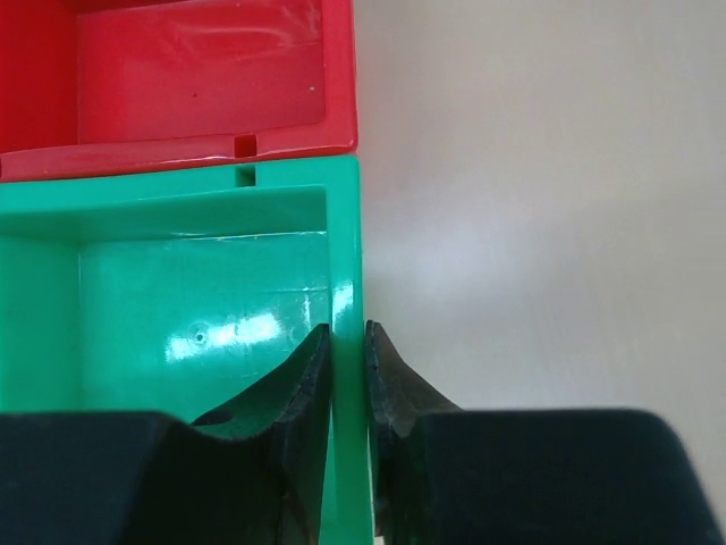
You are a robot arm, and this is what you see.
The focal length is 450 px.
**Question:** What's the as-the-crow-flies distance from the surface at <535, 257> to the surface at <401, 407> in mm? Don't use digits.
**Answer:** One hundred seventy-two millimetres

**Question:** depth from camera for the surface at <290, 287>
[mm] Don't use digits.
**Answer:** One hundred ninety-five millimetres

**Question:** Give me the range from the camera to the surface at <153, 215>. [mm] Don't use digits.
**Answer:** One hundred fifty-six millimetres

**Question:** quick check: the surface at <535, 257> or the surface at <401, 407> closer to cam?
**Answer:** The surface at <401, 407>

